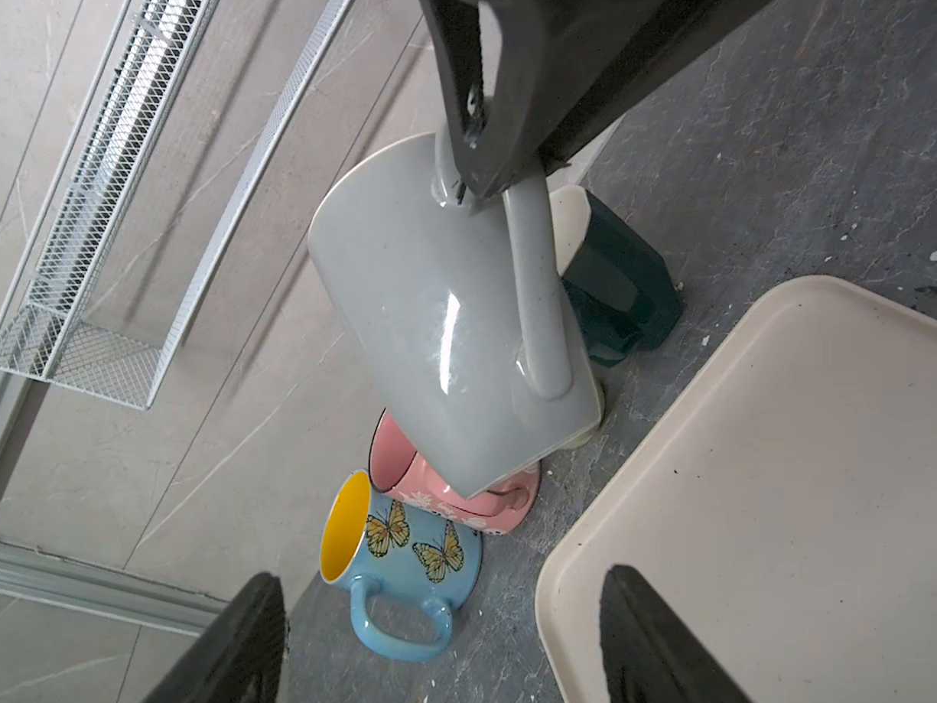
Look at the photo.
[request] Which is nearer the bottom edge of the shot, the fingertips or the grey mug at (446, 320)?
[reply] The fingertips are closer to the bottom edge than the grey mug at (446, 320).
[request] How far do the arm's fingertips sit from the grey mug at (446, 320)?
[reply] Close to 7.3 centimeters.
